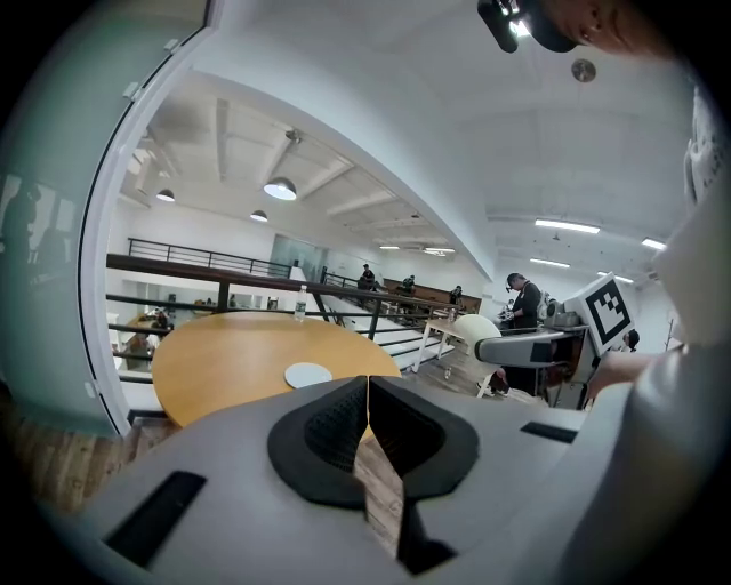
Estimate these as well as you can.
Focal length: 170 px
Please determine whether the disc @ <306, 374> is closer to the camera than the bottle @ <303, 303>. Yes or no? yes
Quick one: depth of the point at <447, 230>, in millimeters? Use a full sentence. From the lens, the point at <447, 230> is about 2693 mm away.
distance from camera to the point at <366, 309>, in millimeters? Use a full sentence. The estimated depth of the point at <366, 309> from the camera is 5817 mm.
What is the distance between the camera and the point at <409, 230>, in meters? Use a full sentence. The camera sees the point at <409, 230> at a depth of 6.302 m.
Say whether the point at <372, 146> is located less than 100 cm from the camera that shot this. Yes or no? no
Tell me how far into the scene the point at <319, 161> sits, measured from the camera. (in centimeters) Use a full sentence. The distance between the lens and the point at <319, 161> is 379.2 cm.
